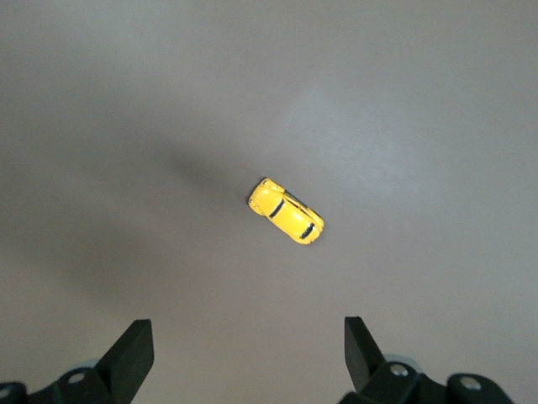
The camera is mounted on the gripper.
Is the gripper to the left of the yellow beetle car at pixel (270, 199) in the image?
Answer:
Yes
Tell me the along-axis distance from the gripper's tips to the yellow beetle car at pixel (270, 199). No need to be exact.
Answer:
Around 25 cm
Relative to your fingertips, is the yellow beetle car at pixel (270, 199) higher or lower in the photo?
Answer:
Higher
